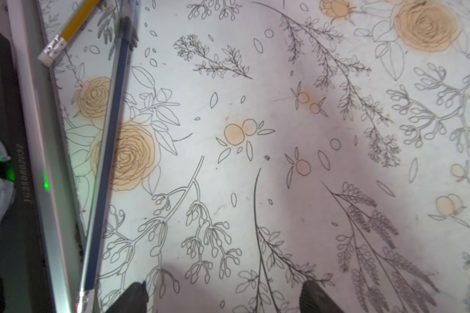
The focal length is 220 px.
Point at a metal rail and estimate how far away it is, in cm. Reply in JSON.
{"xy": [48, 143], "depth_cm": 13.1}
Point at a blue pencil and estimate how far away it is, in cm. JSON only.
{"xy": [105, 149], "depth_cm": 12.6}
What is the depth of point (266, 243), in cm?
11.3
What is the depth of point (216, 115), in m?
0.131
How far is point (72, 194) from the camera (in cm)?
12.3
